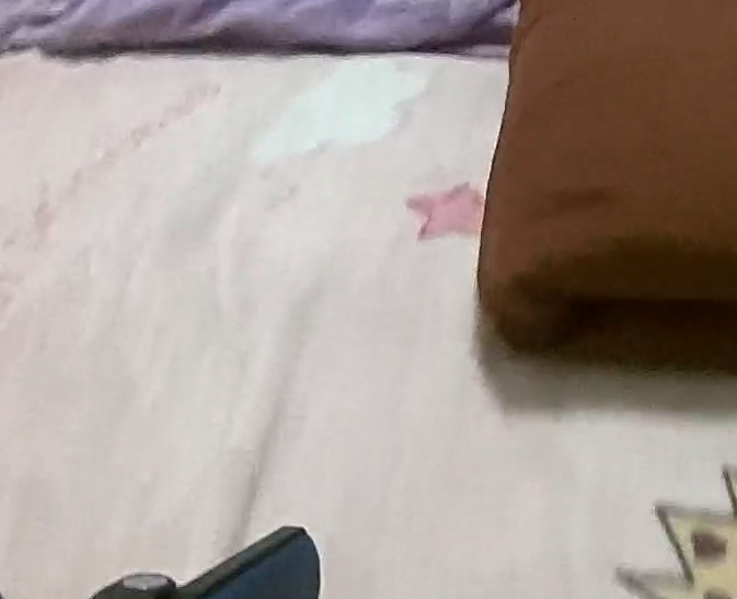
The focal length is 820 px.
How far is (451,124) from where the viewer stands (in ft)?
1.68

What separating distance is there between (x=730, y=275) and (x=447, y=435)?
4.88 inches

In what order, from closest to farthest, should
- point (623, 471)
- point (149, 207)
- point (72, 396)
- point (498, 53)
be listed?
point (623, 471) → point (72, 396) → point (149, 207) → point (498, 53)

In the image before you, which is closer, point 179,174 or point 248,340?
point 248,340

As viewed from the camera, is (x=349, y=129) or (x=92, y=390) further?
(x=349, y=129)

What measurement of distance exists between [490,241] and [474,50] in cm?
32.2

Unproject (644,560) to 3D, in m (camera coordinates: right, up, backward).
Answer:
(0.091, -0.089, -0.254)

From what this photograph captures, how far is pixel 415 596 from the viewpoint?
255 mm

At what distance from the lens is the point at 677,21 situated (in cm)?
37.7

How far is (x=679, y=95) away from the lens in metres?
0.32

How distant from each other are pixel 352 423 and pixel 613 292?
0.371 ft

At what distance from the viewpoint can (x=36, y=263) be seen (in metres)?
0.42

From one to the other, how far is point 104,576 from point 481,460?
14.6cm

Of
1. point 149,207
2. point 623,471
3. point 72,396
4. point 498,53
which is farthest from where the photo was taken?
point 498,53

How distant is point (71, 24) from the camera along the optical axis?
0.65m

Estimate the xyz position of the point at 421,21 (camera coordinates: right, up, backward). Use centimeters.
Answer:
(3.2, 21.0, -59.5)

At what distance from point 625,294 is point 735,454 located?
0.08 meters

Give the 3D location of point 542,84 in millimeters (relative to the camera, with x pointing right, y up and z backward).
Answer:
(79, 102, -369)

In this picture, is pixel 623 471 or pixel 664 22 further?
pixel 664 22

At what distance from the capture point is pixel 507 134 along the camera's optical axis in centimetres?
37.4

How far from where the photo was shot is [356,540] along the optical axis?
0.900 feet

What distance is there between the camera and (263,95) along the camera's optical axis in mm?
556

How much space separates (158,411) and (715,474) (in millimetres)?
223
